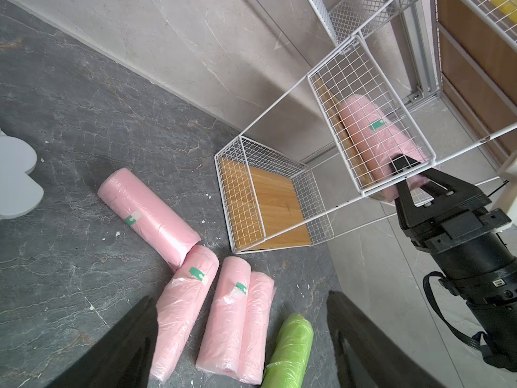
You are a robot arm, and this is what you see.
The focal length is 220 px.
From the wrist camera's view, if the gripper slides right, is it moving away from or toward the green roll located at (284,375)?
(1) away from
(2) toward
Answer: 2
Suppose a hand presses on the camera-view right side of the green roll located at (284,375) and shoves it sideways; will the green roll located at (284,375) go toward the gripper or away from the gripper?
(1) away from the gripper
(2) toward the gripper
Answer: 2
